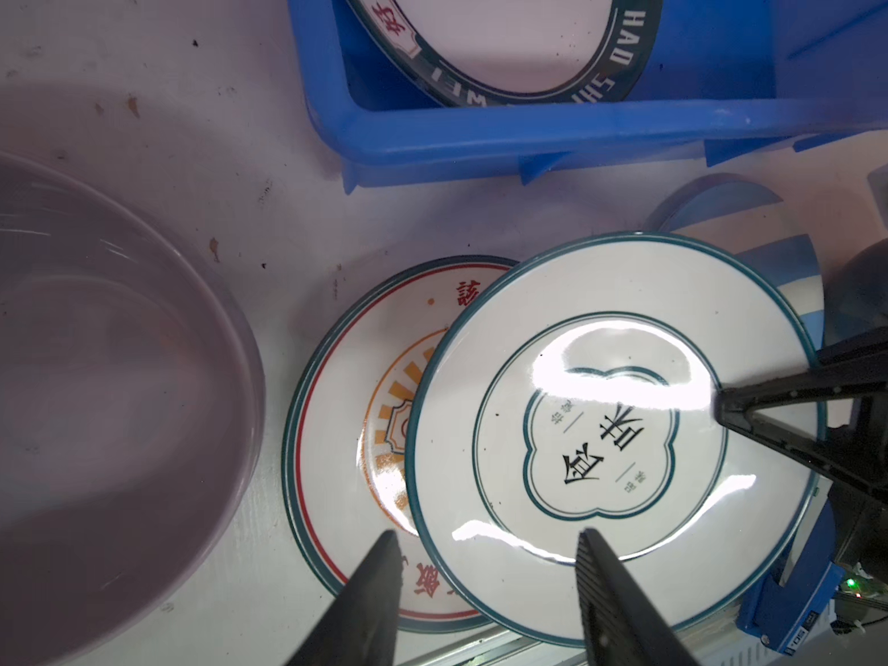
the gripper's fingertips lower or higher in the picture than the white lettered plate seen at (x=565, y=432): lower
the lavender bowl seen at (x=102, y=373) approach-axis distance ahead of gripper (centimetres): 9
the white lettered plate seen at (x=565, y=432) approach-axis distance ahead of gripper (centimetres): 9
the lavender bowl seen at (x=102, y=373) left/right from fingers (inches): left 7
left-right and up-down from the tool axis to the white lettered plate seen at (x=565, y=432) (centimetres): right 4 / down 4
